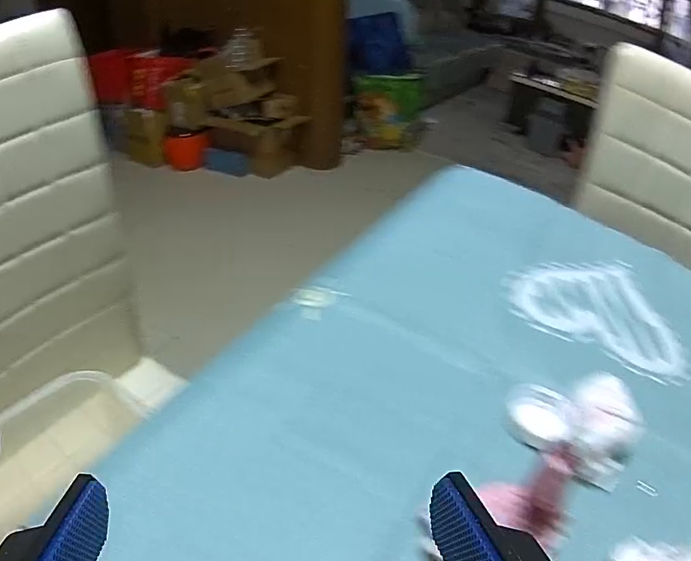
The range from the camera to pixel (x=635, y=203) is 22.2in.
When pixel (x=265, y=520) and pixel (x=486, y=409) are compared by distance to the camera, the closer is pixel (x=265, y=520).
The distance between the lens and pixel (x=358, y=16) is 96.9in.
Pixel (x=358, y=393) is at a depth of 11.5in.
The estimated depth of pixel (x=246, y=458) from the camera is 9.8in.
The estimated distance from pixel (x=511, y=97) to pixel (x=246, y=458) is 129.0in.
